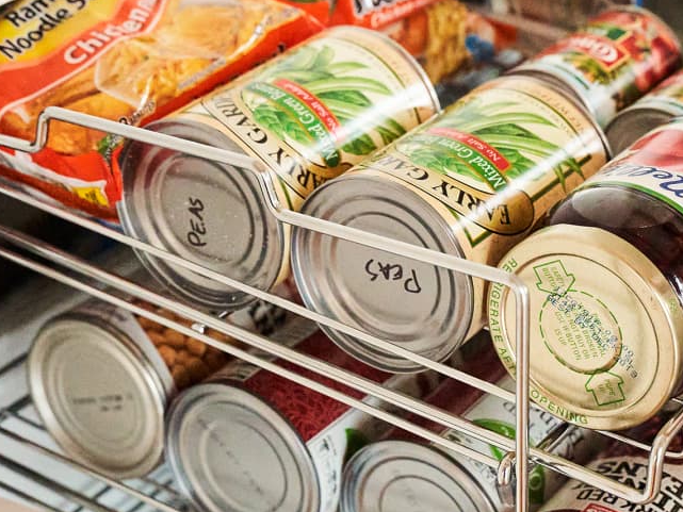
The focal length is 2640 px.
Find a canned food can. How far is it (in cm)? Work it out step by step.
Position in the image: (279, 137)
Opposite edges: (142, 259), (401, 48)
Size in the image = √((401 − 142)² + (259 − 48)²) = 334 px
Physical size ≈ 11.1 cm
Distance = focal length × physical size / size in the image = 2640 × 11.1 / 334 = 87.7 cm
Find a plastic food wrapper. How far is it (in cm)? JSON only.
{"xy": [90, 64], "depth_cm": 90.0}
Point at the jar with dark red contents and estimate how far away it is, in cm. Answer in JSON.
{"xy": [655, 269], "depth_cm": 81.3}
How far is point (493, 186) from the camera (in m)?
0.85
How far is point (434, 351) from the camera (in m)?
0.86
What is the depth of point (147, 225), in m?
0.88
